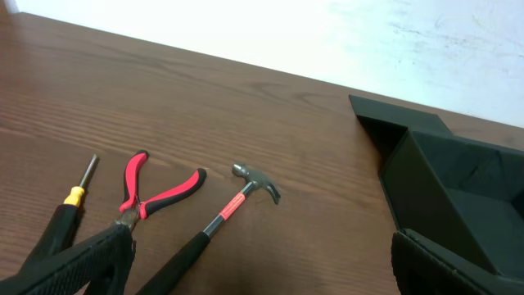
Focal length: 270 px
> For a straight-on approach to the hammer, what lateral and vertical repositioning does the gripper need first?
3.0in to the left; 4.3in down
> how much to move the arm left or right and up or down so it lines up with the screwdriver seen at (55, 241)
6.2in to the left; 3.1in down
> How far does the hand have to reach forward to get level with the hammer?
2.7in
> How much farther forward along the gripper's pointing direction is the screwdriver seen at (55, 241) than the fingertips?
3.0in
